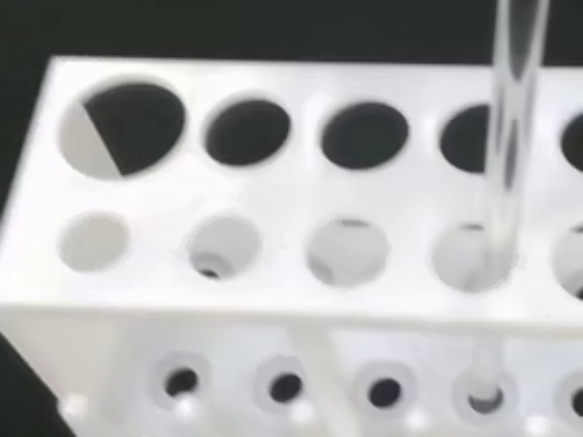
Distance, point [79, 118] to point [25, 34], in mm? roughly 140 mm
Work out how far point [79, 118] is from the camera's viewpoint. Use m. Depth: 0.323 m.
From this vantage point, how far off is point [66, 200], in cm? That's 30.0 cm.
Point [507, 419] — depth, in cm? Depth: 34.0 cm.
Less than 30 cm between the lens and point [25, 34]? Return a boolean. False
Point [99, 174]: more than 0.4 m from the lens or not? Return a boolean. False
